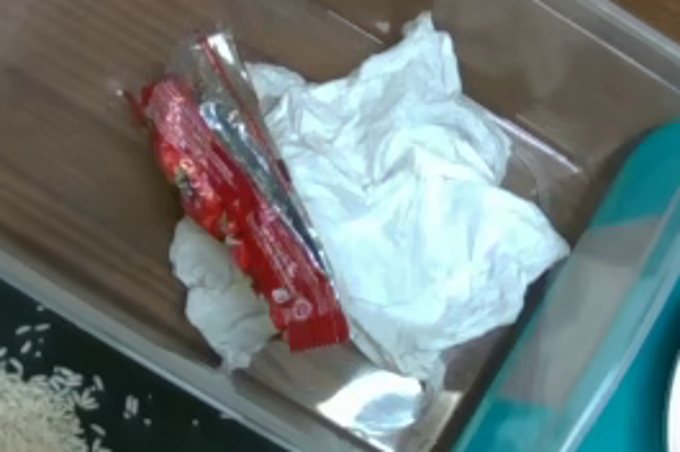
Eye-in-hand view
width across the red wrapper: 4.1 cm
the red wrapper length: 12.3 cm
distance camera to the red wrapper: 32.2 cm
